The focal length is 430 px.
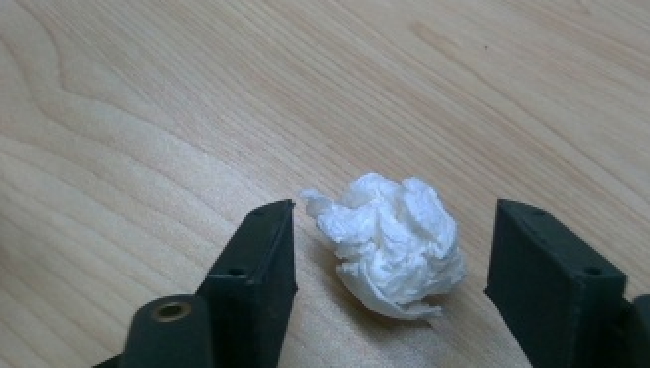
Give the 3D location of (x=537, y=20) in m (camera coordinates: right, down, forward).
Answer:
(0.086, -0.066, 0.170)

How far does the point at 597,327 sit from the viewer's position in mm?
64

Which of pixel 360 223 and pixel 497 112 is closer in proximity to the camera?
pixel 360 223

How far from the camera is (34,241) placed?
12.8cm

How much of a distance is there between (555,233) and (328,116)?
3.51 inches

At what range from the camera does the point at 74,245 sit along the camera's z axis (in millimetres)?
127

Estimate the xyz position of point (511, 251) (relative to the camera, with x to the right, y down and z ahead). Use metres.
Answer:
(0.038, 0.014, 0.084)

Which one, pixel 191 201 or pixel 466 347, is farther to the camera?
pixel 191 201

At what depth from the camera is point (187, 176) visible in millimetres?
138

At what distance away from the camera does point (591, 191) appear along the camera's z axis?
13.2cm

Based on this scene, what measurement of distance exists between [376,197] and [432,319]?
39mm

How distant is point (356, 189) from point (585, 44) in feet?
0.404

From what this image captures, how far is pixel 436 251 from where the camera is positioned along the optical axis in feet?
0.309

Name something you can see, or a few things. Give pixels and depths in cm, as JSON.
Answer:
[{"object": "crumpled white tissue ball", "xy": [394, 245], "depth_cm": 9.6}, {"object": "wooden table", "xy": [581, 86], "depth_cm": 15.4}]

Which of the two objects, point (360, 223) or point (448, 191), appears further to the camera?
point (448, 191)

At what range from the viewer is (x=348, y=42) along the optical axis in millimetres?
166

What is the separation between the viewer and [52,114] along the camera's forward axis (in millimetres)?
151

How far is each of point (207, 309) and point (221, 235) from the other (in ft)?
0.205
